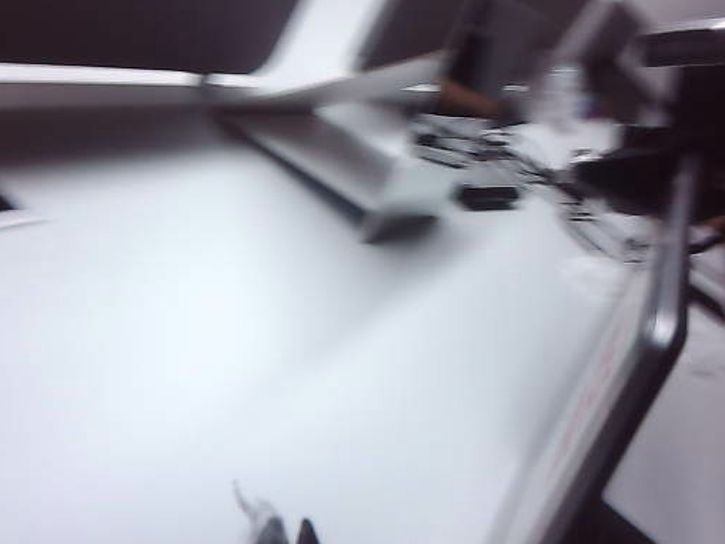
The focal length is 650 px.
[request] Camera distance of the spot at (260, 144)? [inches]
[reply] It's roughly 26.4 inches from the lens.
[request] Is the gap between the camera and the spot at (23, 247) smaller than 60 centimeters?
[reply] yes
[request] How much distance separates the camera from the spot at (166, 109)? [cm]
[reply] 62.3 centimeters, roughly.
